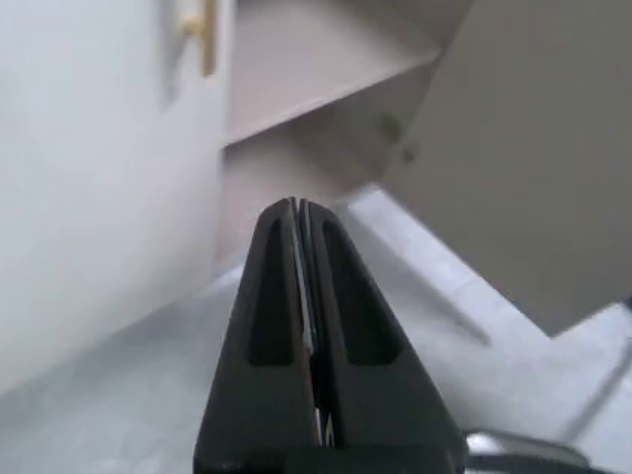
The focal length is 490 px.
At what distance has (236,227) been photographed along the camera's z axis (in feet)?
2.845

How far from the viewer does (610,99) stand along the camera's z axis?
2.030ft

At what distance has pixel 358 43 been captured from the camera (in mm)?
693

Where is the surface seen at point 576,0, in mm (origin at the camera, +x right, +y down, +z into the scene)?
(294, -270, 588)

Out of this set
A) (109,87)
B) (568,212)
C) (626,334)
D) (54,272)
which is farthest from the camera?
(626,334)

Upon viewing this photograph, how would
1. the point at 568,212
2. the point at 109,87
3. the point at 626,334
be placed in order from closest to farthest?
the point at 109,87 → the point at 568,212 → the point at 626,334

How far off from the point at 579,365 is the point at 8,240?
39.35 inches

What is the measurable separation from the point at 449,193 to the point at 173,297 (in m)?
0.493

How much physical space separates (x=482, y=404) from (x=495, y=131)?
474mm

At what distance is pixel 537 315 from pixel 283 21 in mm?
632

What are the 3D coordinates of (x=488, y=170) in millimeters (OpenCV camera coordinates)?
(264, -103, 787)

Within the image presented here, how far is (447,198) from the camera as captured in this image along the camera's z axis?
0.869 m

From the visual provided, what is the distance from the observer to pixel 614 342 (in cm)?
104.0

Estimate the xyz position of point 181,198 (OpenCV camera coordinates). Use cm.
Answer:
(-15.9, -4.5, 55.9)

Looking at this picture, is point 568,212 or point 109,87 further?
point 568,212

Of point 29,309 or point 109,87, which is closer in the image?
point 109,87

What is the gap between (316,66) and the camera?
64.8cm

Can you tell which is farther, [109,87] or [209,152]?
[209,152]

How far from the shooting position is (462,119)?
77.1 cm

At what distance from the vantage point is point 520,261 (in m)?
0.832

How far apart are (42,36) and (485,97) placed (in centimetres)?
60.3

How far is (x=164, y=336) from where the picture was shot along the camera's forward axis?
2.662ft

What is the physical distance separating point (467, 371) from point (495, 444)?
310 mm
